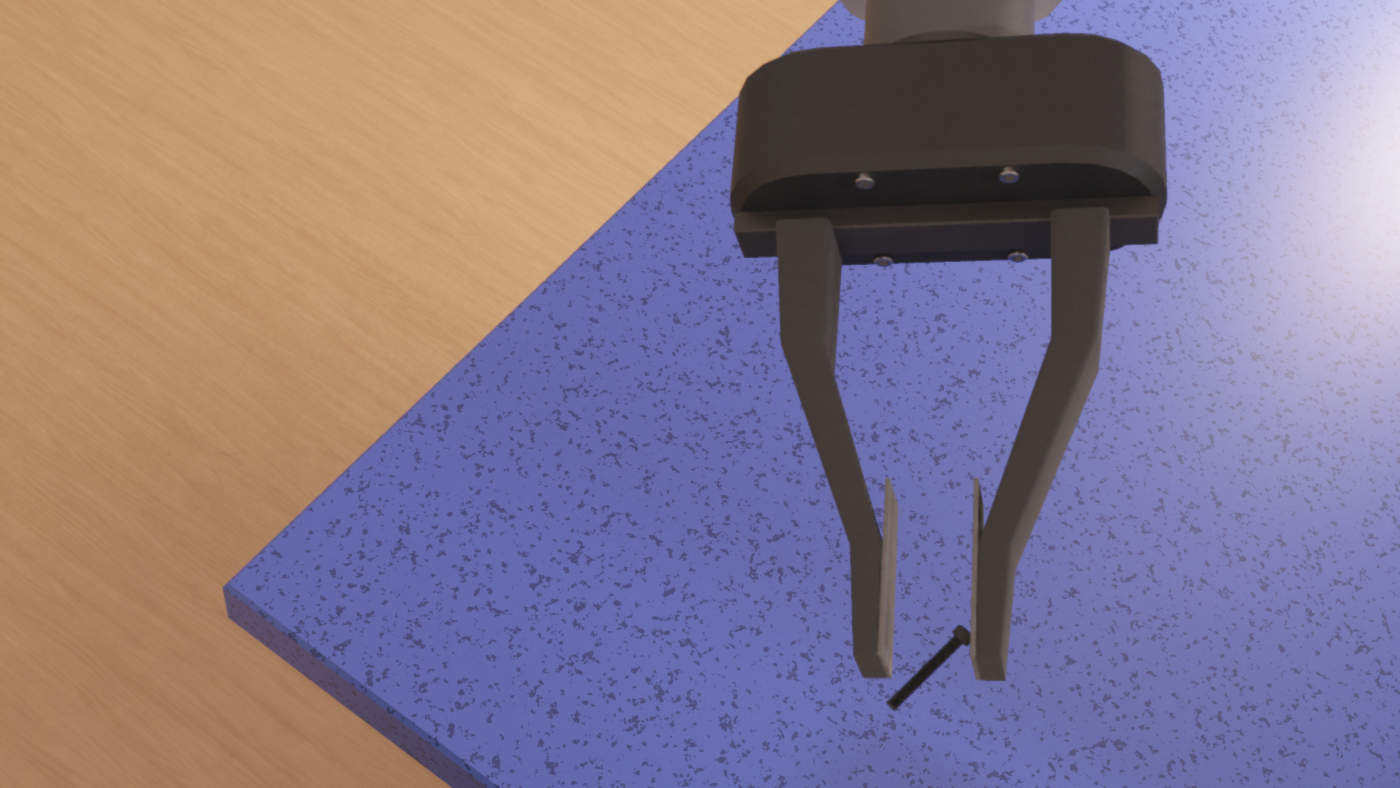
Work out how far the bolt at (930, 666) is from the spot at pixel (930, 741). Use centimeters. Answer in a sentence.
The bolt at (930, 666) and the spot at pixel (930, 741) sit about 32.3cm from each other.

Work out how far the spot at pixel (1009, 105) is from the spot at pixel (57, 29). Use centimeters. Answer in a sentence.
The spot at pixel (1009, 105) and the spot at pixel (57, 29) sit about 176.2cm from each other.

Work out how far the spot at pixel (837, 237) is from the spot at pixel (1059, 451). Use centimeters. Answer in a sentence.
The spot at pixel (837, 237) and the spot at pixel (1059, 451) sit about 7.8cm from each other.

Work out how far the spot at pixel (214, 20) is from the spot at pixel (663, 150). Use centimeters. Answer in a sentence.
The spot at pixel (214, 20) and the spot at pixel (663, 150) sit about 52.6cm from each other.

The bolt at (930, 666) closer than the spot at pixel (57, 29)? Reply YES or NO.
YES

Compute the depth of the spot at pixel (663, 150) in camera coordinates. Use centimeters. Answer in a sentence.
The spot at pixel (663, 150) appears at a camera distance of 197.5cm.

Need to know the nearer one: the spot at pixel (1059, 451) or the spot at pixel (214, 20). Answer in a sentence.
When the spot at pixel (1059, 451) and the spot at pixel (214, 20) are compared by distance to the camera, the closer is the spot at pixel (1059, 451).

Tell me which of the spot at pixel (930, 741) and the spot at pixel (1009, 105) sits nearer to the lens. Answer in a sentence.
In the comparison between the spot at pixel (930, 741) and the spot at pixel (1009, 105), the closer to the camera is the spot at pixel (1009, 105).

